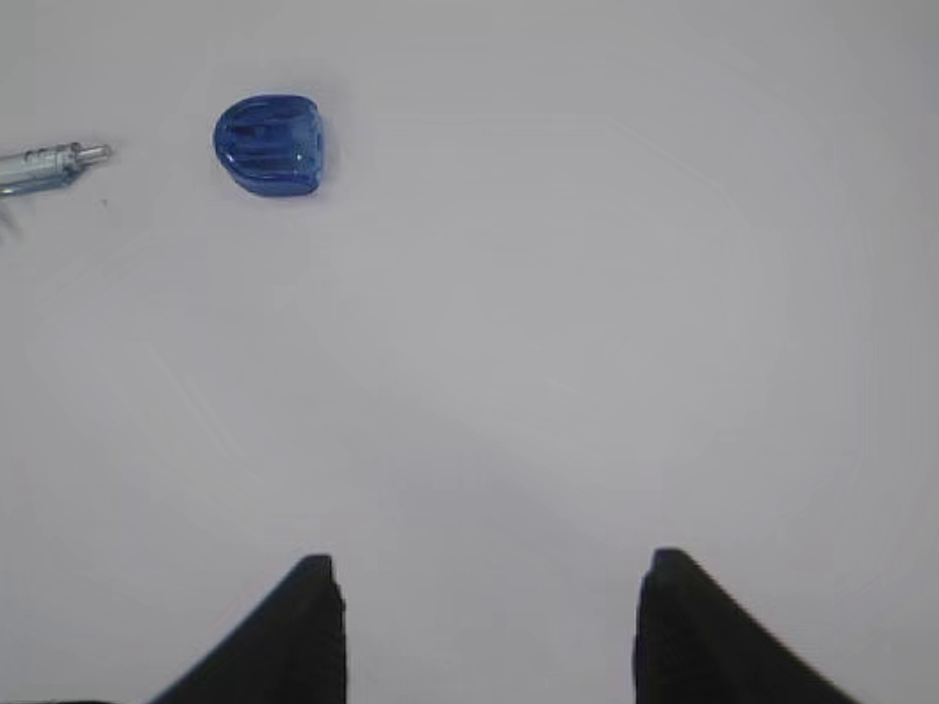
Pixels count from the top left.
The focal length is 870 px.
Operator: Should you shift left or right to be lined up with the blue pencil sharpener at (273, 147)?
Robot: left
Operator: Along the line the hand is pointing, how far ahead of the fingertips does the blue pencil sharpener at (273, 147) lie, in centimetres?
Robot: 25.1 centimetres
